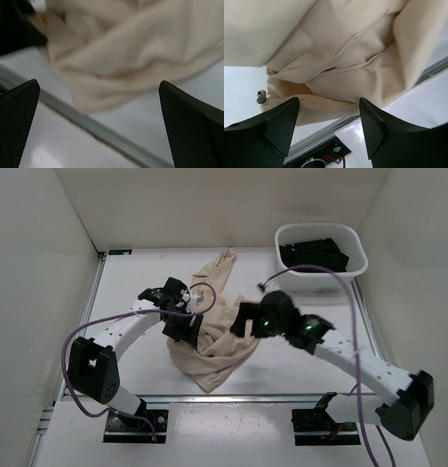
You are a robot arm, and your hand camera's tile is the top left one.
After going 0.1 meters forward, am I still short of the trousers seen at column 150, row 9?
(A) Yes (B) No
A
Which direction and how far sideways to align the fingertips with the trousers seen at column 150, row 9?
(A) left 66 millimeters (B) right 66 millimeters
B
